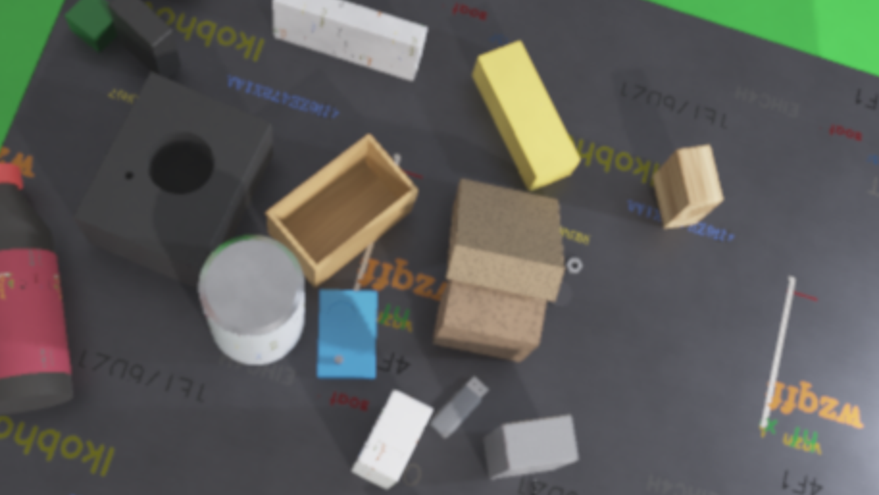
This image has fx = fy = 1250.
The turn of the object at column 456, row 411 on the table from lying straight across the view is 47 deg.
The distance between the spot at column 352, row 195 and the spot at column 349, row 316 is 3.7 inches.
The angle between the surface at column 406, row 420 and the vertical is 90 deg.
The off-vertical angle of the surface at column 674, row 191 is 0 deg.
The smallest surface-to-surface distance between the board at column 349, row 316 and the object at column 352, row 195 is 0.2 inches.
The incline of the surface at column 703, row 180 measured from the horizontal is 0 deg.
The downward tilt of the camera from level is 75 deg.
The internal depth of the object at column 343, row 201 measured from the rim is 2.1 inches.
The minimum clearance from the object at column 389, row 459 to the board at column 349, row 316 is 0.8 inches.
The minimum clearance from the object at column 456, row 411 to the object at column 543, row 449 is 0.8 inches.
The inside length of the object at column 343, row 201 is 3.5 inches.
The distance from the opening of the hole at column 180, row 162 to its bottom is 1.5 inches.
